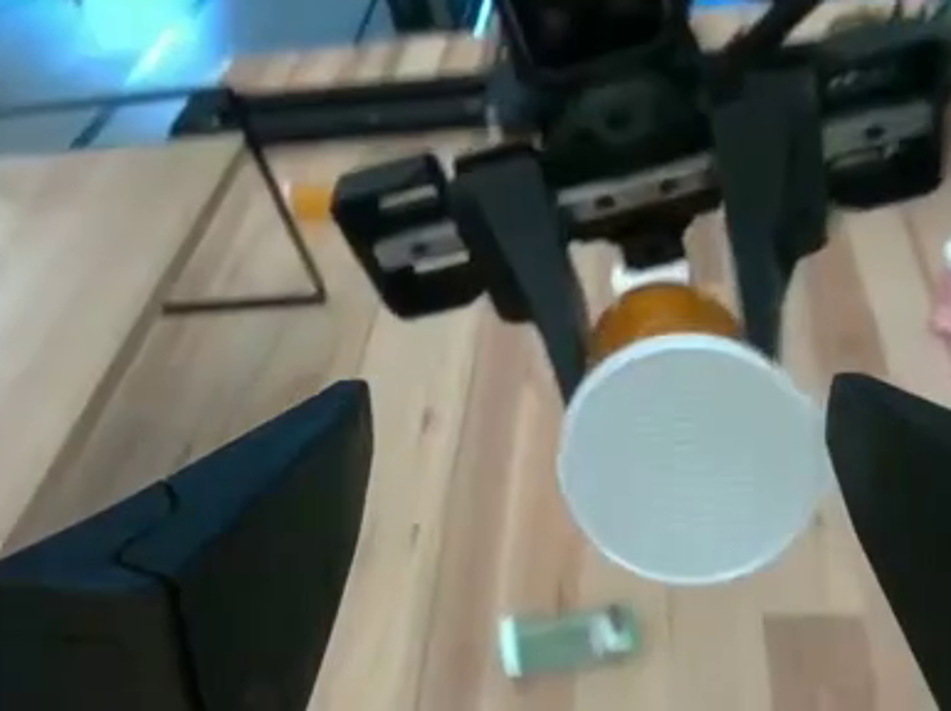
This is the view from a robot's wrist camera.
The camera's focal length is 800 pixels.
- Could you work out how far sideways the hand must move to line up with the wide white cap near (687, 450), in cm?
- Right by 1.8 cm
- how far forward must the claw go to be level with the wide white cap near (687, 450)
(Unit: cm)
- 2.2 cm
- How far is the wide white cap near (687, 450) from the tool's pointing line, up or down, in the wrist camera image, in cm?
- Down by 2.0 cm
